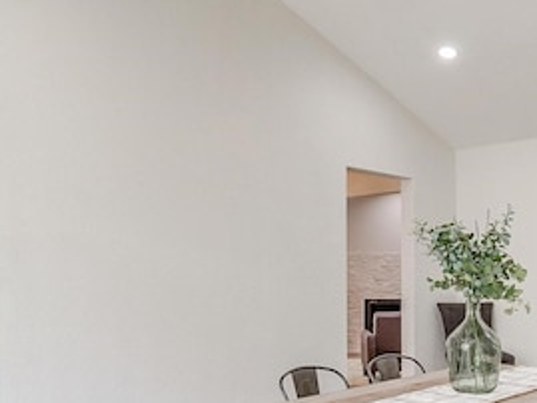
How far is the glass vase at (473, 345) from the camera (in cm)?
270.5
